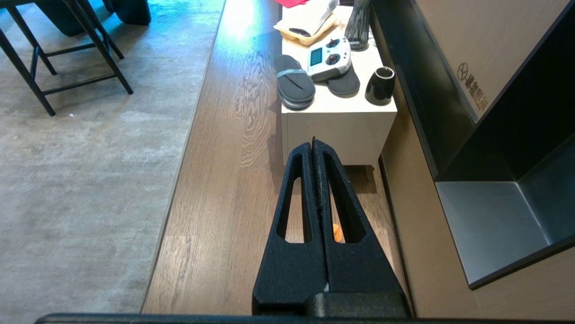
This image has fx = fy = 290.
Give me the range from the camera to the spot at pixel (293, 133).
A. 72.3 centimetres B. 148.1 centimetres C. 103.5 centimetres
C
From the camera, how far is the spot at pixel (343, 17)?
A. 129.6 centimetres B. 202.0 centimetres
A
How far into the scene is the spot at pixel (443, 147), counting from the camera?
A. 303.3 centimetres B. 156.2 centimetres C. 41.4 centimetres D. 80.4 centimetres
D
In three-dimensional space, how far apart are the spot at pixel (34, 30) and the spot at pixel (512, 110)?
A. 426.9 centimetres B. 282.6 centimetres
B
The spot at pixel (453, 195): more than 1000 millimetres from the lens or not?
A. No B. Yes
A
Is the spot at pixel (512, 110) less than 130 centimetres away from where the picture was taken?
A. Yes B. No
A
